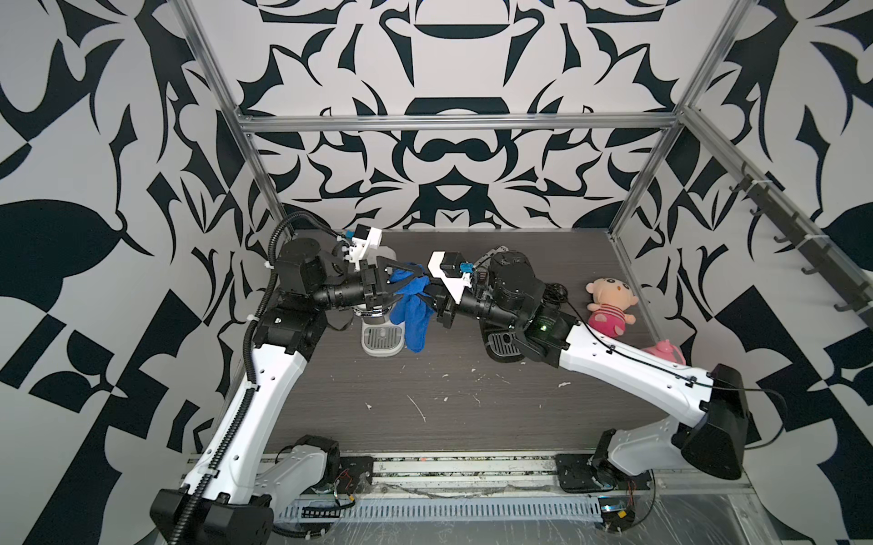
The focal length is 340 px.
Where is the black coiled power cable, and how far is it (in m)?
(554, 294), 1.025 m
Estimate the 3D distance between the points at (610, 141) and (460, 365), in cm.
77.5
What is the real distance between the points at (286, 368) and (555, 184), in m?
0.976
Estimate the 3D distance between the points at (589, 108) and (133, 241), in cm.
108.3
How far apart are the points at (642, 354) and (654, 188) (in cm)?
79.2
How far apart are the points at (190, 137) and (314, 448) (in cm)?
72.1
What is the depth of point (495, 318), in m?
0.554
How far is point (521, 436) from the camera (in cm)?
80.8
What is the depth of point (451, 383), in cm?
88.7
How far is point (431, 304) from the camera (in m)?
0.591
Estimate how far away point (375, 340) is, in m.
0.933
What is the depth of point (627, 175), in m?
1.091
